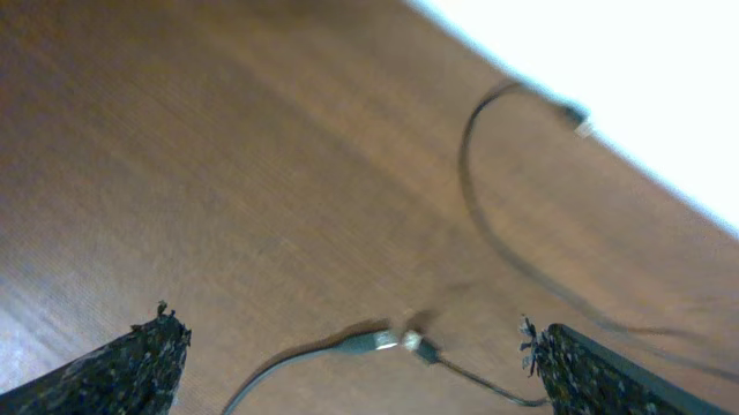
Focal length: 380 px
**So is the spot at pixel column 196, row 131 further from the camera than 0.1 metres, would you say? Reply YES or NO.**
YES

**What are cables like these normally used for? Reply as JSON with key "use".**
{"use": "carrying power or data between electronic devices"}

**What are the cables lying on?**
A brown wood-look surface

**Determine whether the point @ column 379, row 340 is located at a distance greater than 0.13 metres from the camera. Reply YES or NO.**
YES

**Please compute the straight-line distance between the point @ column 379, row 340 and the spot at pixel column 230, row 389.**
0.119 metres

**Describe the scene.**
Thin dark cables with small metal-tipped connectors lie on a brown, wood-look surface, with two connector ends close together near the bottom. A bright white area fills the upper right corner, and dark, speckled gripper fingers reach in from the lower left and lower right. The picture is somewhat blurry.

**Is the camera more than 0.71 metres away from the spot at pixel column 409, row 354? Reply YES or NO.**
NO

